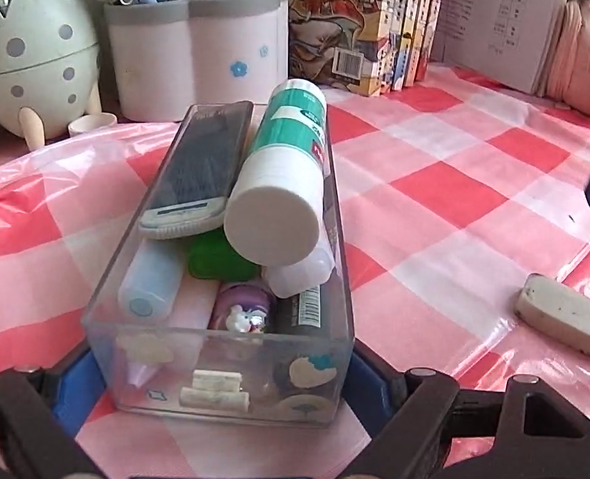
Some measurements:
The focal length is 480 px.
### How distant is the point at (224,222) from the point at (386,47)? Measure in cm. Number only.
29.3

### How distant is the point at (344,442) from the point at (327,417)? Measure in cm. Number only.
1.0

### How distant is the point at (490,189) from the point at (551,9)? Measure in cm. Number only.
26.4

### What depth would a depth sensor at the camera report for the point at (386,47)? Measure in cm. Number only.
36.9

### closer to camera: the point at (344,442) or the point at (551,9)?
point at (344,442)

### Estimate how far from the lens the point at (327,417) is. Measure in cm. Number only.
14.1

### Please determine whether the point at (50,212) is closer to the camera than the point at (224,222). Yes or no?
No.

### distance camera the point at (490,189)
Measure in cm. Number only.
27.0

